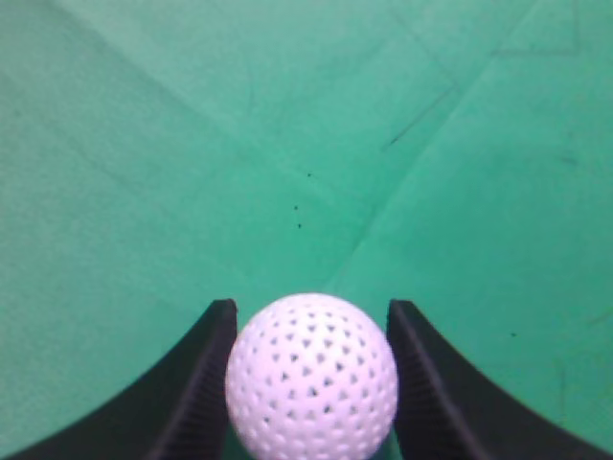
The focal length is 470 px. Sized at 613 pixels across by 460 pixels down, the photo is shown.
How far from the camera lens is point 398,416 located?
9.7cm

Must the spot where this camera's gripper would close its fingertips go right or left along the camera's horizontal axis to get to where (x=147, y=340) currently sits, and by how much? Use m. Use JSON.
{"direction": "left", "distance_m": 0.048}

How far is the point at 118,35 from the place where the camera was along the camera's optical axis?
0.143 m

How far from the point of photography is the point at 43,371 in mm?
132

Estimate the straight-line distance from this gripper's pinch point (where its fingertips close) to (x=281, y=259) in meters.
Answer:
0.030

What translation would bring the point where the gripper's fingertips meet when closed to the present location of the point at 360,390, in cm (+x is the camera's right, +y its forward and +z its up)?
(0.8, -2.8, -0.3)

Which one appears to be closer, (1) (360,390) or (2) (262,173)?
(1) (360,390)

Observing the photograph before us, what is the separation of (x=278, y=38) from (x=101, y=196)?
0.237ft

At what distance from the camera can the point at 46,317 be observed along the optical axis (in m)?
0.133

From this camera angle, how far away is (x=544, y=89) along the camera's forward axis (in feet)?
0.516

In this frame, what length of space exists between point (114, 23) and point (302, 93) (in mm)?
60

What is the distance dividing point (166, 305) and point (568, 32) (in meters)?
0.158

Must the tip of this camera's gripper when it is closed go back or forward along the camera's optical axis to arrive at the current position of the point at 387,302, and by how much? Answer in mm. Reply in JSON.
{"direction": "forward", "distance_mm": 24}

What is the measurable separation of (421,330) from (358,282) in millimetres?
44

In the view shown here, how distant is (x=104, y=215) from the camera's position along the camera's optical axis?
5.43 inches

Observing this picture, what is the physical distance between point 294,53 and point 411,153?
49mm

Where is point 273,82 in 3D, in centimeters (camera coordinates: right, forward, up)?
(-1.0, 14.7, 4.1)

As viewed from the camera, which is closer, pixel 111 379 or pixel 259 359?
pixel 259 359

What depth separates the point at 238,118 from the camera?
14.5 centimetres

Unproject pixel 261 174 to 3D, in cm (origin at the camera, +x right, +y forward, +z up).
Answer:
(-1.4, 14.4, 1.2)

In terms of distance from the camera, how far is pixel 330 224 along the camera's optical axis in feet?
0.475

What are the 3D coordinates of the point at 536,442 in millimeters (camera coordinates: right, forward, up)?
(31, 65, -31)

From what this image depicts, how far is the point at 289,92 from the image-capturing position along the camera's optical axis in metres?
0.148

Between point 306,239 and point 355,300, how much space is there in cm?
2.4
